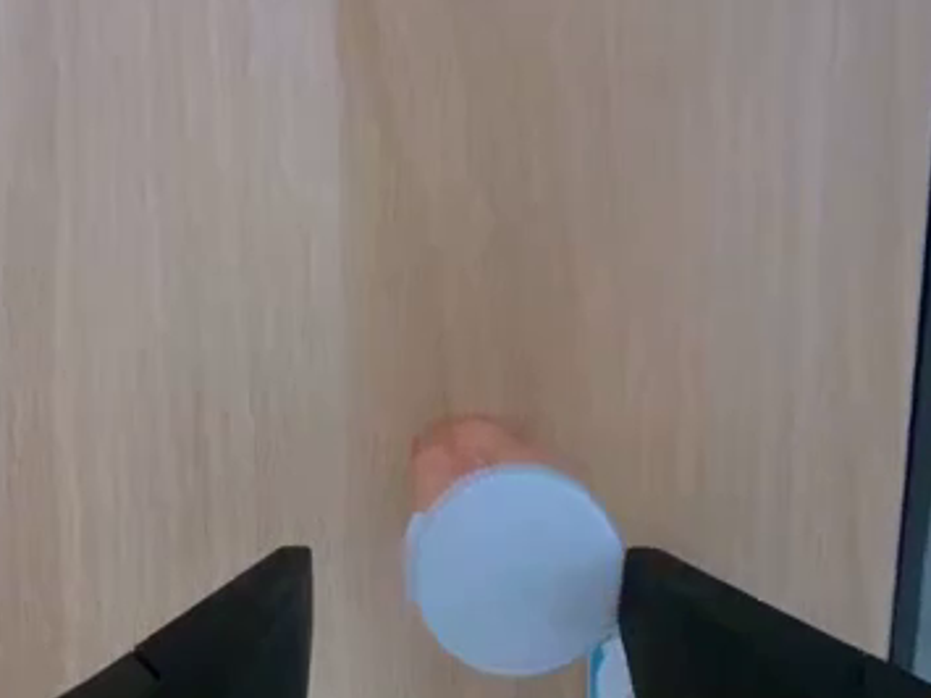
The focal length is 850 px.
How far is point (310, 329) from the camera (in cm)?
16.5
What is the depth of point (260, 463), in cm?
16.9
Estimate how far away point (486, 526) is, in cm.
10.6
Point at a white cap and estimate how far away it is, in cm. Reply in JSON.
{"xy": [512, 547], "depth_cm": 10.6}
